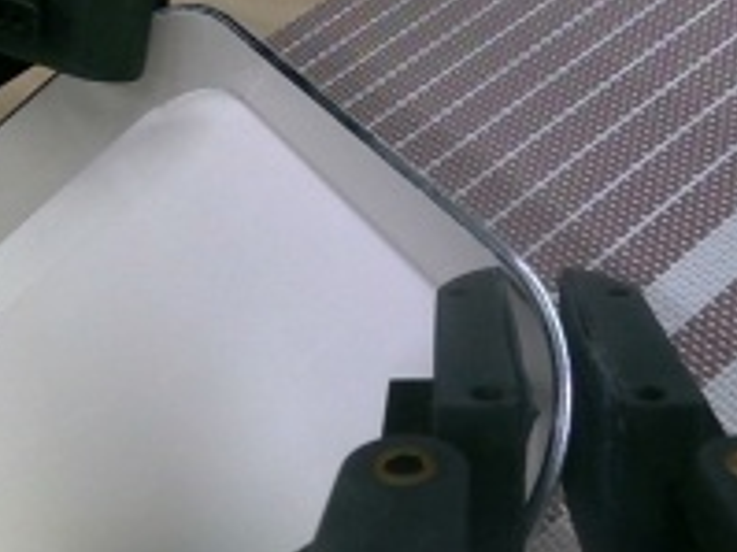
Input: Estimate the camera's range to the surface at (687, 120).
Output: around 176 millimeters
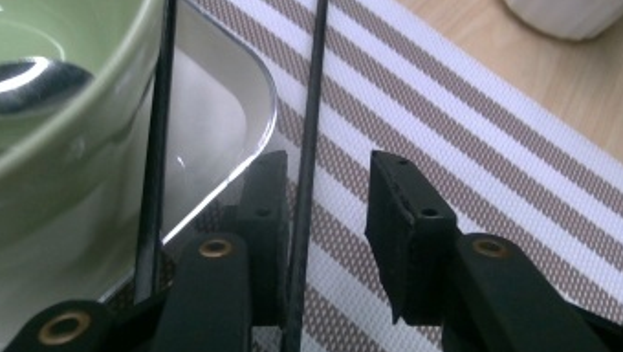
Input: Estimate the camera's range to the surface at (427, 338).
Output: around 125 millimeters
